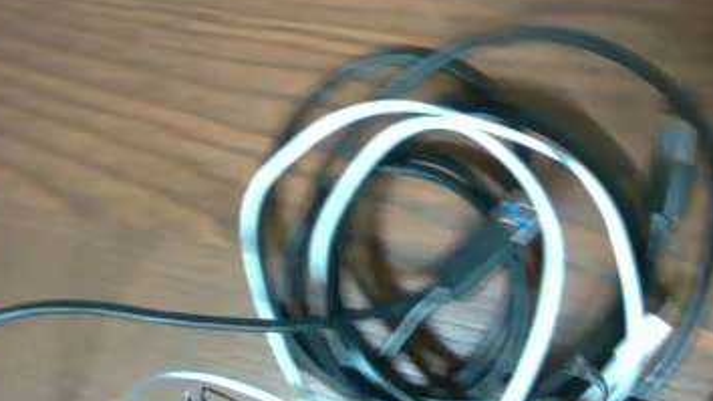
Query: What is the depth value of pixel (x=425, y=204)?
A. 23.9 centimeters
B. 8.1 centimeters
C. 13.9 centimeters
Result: A. 23.9 centimeters
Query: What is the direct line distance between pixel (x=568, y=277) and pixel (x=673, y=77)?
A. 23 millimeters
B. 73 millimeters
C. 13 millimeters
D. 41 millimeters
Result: B. 73 millimeters
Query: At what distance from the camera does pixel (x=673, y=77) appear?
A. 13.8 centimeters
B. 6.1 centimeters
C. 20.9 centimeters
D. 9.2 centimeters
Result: C. 20.9 centimeters
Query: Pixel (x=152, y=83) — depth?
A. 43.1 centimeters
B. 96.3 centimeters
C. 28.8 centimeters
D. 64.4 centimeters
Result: C. 28.8 centimeters
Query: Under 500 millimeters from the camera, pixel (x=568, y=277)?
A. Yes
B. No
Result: A. Yes
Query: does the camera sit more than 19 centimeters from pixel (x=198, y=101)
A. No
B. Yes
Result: B. Yes
